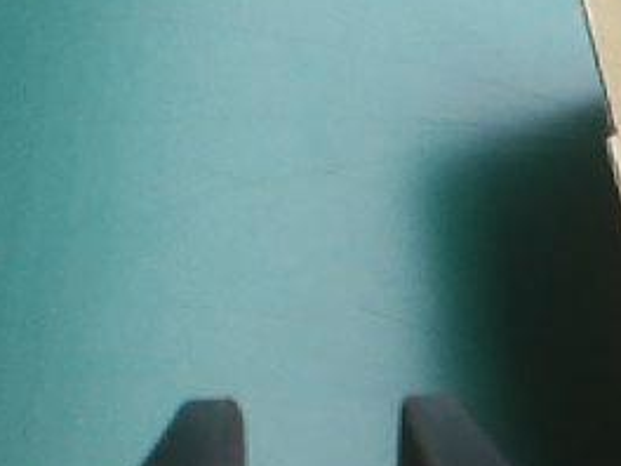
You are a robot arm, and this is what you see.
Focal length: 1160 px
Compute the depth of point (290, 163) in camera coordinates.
Around 30.5 centimeters
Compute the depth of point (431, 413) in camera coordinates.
Around 11.2 centimeters
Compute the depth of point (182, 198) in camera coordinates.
Around 29.5 centimeters
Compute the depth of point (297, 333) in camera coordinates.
Around 28.8 centimeters
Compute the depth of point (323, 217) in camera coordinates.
Around 30.1 centimeters
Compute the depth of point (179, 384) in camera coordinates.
Around 27.6 centimeters
